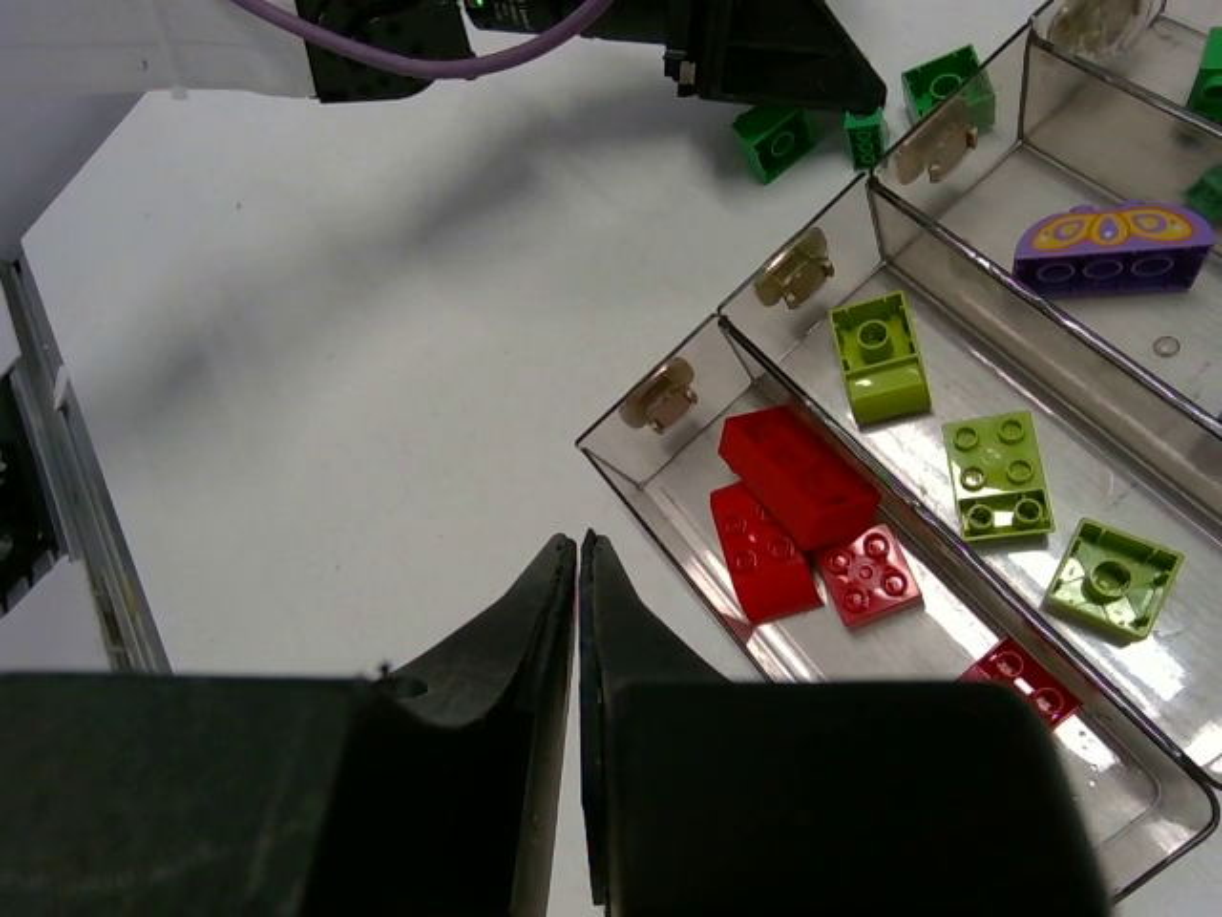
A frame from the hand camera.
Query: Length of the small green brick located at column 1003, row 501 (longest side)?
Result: 4.7 cm.
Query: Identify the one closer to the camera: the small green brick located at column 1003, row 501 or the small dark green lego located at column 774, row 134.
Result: The small green brick.
